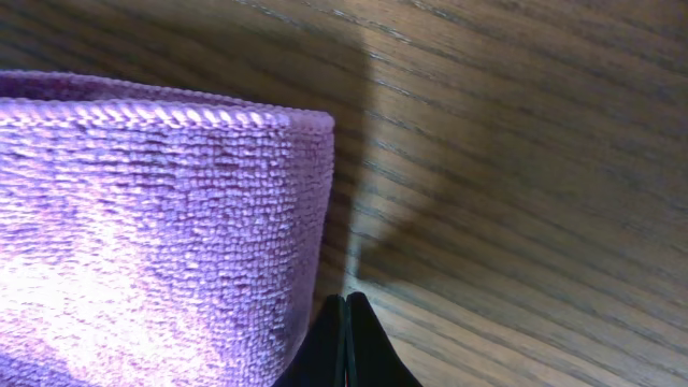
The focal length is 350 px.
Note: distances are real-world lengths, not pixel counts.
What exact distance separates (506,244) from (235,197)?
71 millimetres

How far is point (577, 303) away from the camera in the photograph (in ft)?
0.311

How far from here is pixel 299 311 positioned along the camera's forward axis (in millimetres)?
93

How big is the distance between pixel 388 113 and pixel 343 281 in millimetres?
52

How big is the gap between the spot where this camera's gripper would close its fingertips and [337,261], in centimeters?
1.8

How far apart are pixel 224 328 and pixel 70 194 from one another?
0.045 m

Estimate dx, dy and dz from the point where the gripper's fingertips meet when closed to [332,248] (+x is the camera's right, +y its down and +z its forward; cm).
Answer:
(-0.2, -1.8, 1.0)

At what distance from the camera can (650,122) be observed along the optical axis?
0.079 meters

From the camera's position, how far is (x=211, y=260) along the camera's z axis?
78mm

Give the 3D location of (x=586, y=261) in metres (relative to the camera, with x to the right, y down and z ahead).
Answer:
(0.065, 0.018, 0.091)

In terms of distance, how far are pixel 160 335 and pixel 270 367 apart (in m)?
0.029

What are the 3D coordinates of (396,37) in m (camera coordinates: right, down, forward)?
(0.014, -0.038, 0.085)

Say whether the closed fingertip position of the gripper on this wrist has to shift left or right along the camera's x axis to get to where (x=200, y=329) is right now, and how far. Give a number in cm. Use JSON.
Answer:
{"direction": "left", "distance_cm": 3.4}

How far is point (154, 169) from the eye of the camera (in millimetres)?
69

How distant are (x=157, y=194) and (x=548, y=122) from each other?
0.296 ft

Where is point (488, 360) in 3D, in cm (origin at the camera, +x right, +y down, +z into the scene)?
(4.5, 5.1, 10.5)

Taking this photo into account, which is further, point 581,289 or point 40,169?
point 581,289

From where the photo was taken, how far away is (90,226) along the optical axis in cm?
7.6

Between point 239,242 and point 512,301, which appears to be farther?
point 512,301

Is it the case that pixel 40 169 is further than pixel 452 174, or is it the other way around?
pixel 452 174

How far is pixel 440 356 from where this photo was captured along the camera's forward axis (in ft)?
0.355

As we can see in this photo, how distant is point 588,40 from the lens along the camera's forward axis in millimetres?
77

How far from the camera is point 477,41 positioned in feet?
0.268

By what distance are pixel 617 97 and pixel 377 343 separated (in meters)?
0.077
